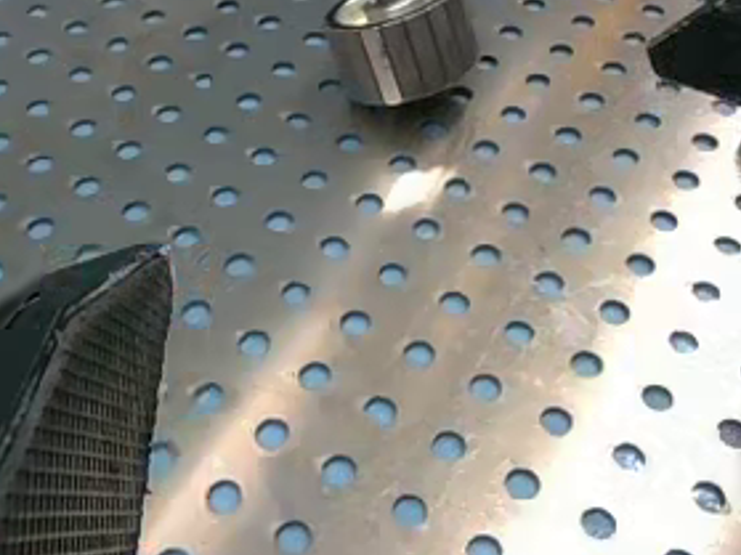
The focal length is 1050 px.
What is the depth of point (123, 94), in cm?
27.7
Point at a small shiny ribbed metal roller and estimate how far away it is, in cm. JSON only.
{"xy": [407, 49], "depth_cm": 24.8}
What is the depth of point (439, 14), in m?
0.248
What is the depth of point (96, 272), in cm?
9.3
